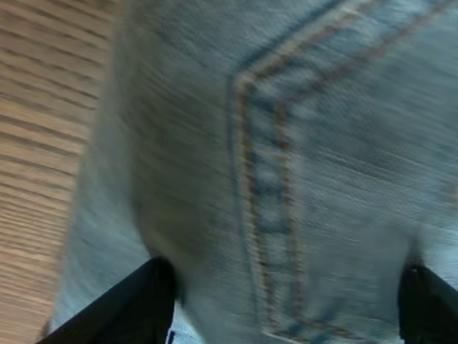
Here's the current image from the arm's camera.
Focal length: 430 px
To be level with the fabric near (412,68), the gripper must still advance 2.9 cm.
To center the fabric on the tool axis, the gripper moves 3.0 cm to the right and 4.0 cm up.
